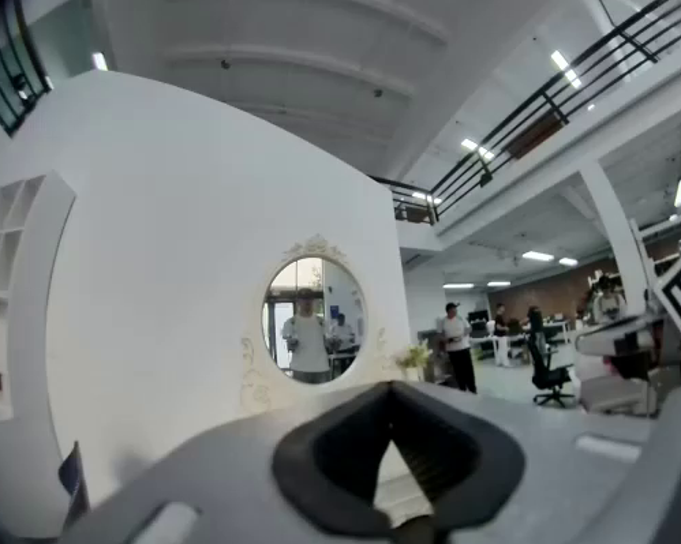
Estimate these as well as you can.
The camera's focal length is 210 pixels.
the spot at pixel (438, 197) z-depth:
335.7 cm
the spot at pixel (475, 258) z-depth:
395.4 cm
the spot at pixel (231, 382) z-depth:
74.9 cm
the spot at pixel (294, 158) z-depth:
114.9 cm
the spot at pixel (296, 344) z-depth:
89.6 cm
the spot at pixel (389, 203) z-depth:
126.5 cm
